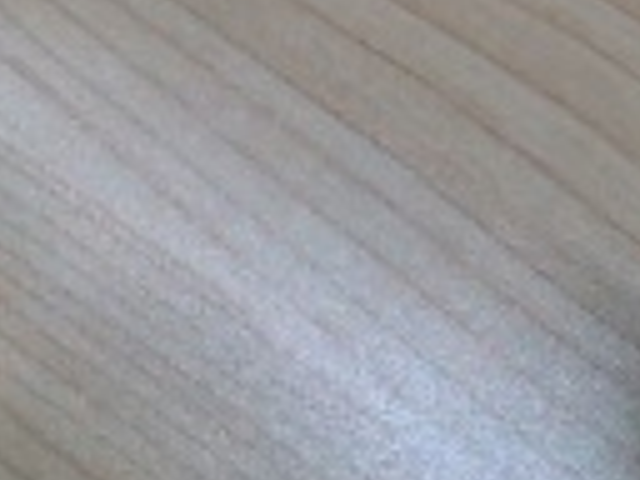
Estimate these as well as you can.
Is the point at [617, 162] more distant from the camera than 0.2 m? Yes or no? no
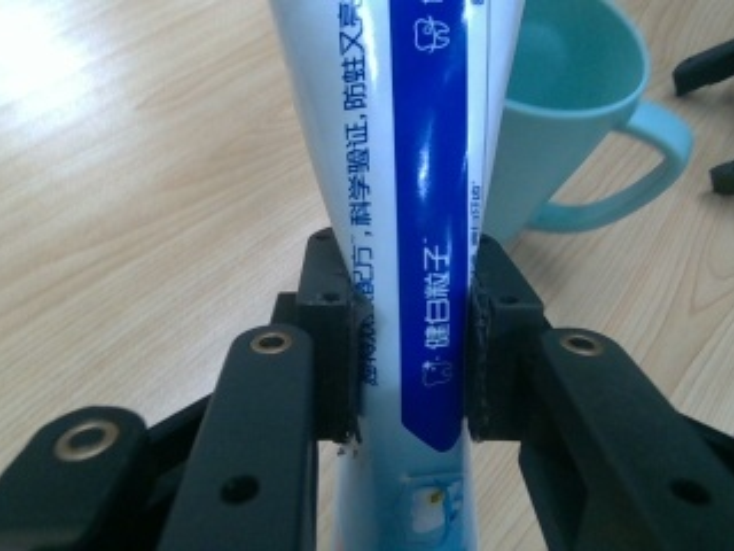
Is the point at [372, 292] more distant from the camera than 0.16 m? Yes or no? no
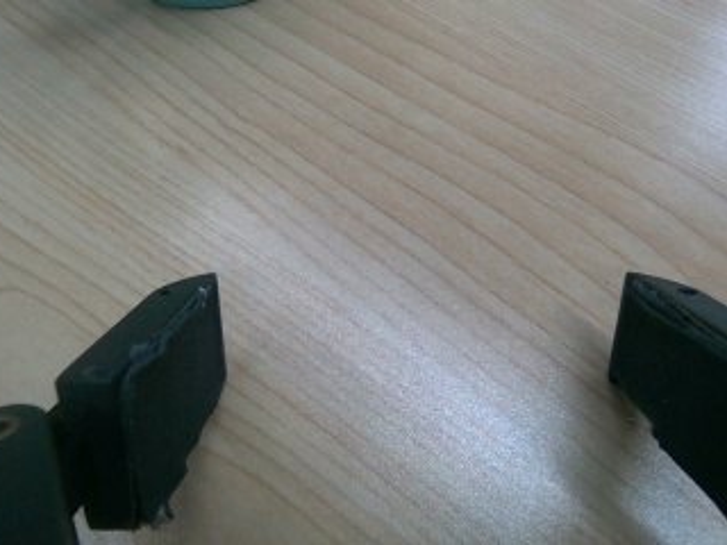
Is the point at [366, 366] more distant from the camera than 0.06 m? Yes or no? yes
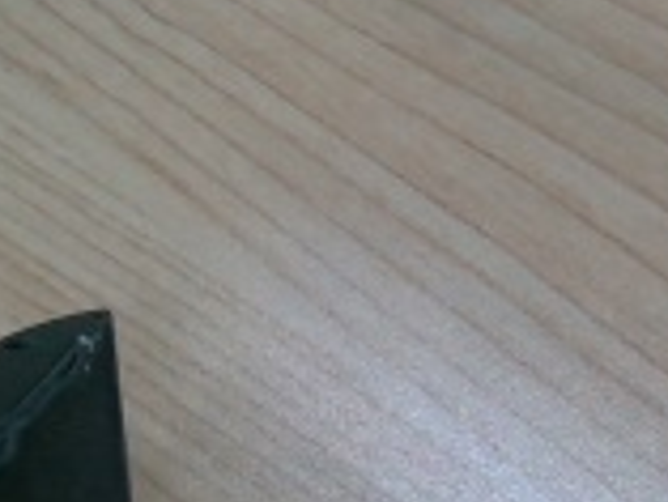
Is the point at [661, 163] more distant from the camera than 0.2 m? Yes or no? no
